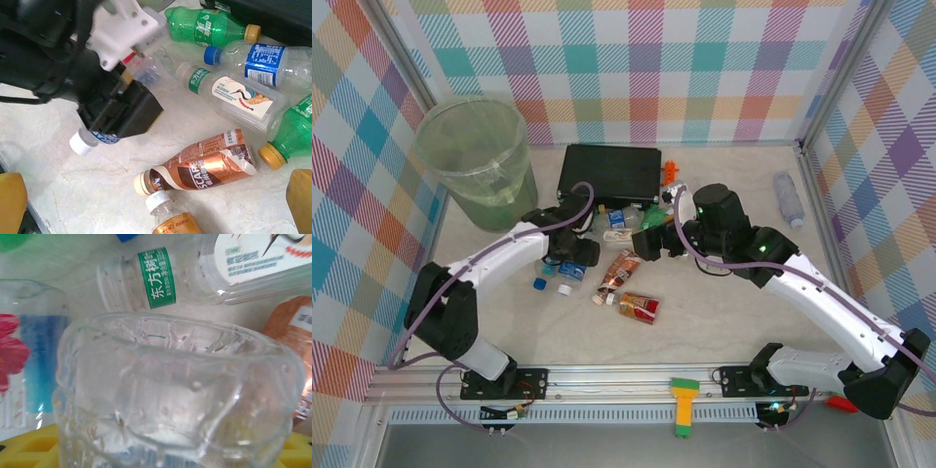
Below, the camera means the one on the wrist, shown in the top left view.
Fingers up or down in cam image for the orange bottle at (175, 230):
down
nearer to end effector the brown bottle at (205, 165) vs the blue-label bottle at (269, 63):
the brown bottle
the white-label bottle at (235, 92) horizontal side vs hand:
right
